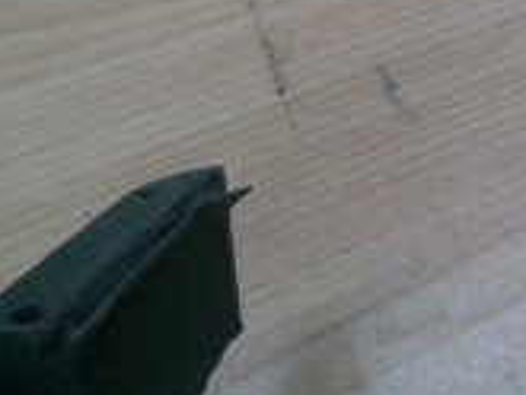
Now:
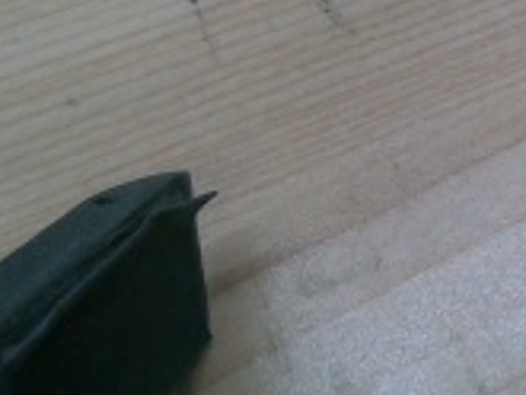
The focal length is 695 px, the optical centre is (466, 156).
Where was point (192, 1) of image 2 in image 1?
[280, 93]
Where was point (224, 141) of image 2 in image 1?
[311, 212]
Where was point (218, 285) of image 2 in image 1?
[311, 333]
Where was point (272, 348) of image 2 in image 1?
[356, 387]
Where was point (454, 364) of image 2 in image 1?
out of view
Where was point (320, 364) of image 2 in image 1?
out of view
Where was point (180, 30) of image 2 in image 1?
[271, 118]
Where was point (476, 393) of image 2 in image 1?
out of view
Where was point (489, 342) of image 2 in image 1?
out of view
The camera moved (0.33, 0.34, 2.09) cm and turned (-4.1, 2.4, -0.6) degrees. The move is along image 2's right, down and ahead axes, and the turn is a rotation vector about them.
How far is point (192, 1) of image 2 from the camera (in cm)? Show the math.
Match in image 1: (280, 93)
Lens distortion: small
Corrected for the turn = (280, 93) rotated by (4.1, -2.4, 0.6) degrees = (247, 39)
Parallax in x = 247 - 192 = 55 px
Pixels from centre = 247 - 466 = -219 px
Depth = (focal length × move right - pixels from centre × move ahead) / parallax = (695 × 0.33 - (-219) × 2.09) / 55 = (229.35 - (-457.71)) / 55 = 687.06 / 55 = 12.5 cm
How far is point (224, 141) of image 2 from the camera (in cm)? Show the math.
Match in image 1: (311, 212)
Lens distortion: small
Corrected for the turn = (311, 212) rotated by (4.1, -2.4, 0.6) degrees = (280, 161)
Parallax in x = 280 - 224 = 56 px
Pixels from centre = 280 - 466 = -186 px
Depth = (focal length × move right - pixels from centre × move ahead) / parallax = (695 × 0.33 - (-186) × 2.09) / 56 = (229.35 - (-388.74)) / 56 = 618.09 / 56 = 11.0 cm
